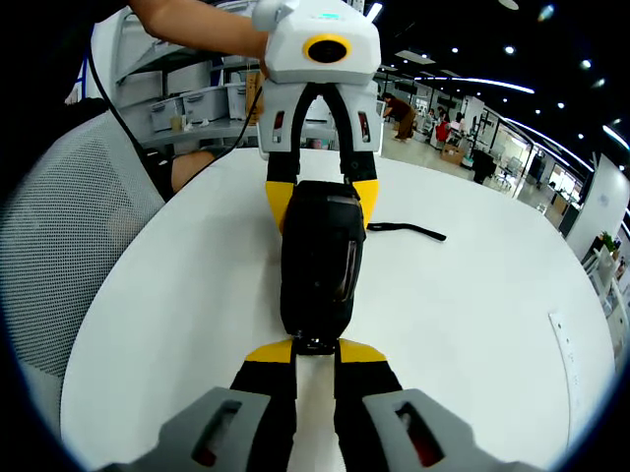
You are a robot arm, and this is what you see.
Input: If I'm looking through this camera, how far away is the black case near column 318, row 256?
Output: roughly 99mm
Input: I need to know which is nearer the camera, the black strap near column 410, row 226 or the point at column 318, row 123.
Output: the black strap near column 410, row 226
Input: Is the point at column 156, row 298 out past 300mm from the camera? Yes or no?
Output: no
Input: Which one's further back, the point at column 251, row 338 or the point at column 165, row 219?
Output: the point at column 165, row 219
